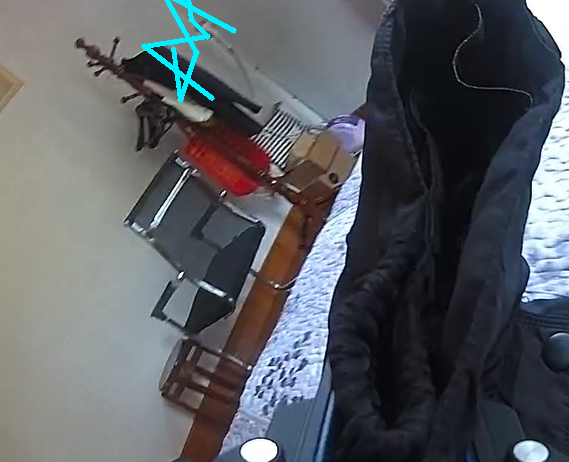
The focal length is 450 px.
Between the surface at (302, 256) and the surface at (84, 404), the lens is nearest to the surface at (84, 404).
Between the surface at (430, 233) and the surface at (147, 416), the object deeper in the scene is the surface at (147, 416).
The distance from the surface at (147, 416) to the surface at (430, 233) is 7.9 feet.
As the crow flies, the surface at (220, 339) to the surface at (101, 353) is 2.2 feet.
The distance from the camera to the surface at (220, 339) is 7.5 feet.
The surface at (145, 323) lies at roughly 7.5 feet from the camera.
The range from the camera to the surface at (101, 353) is 7.1 feet.
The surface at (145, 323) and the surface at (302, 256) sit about 3.3 feet from each other.
